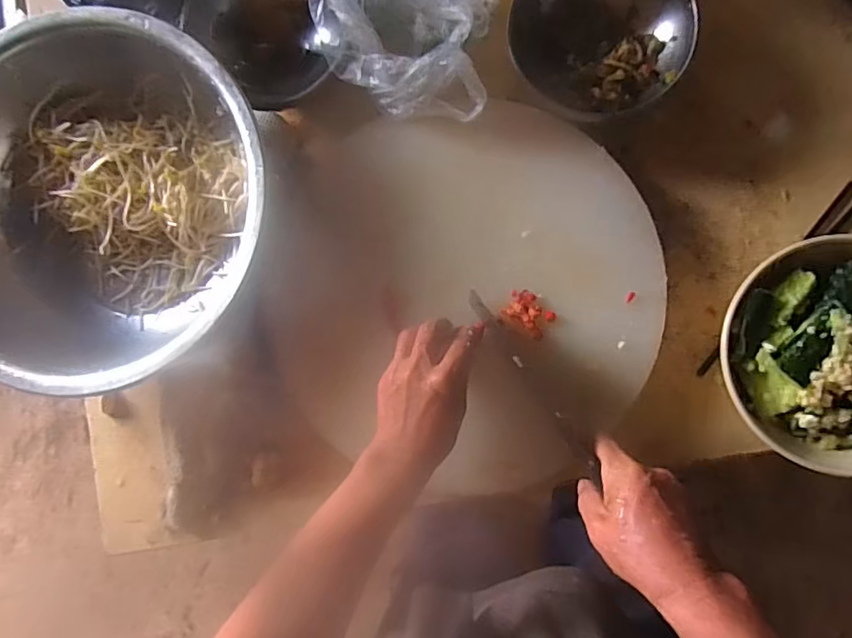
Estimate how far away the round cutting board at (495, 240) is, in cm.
54.8
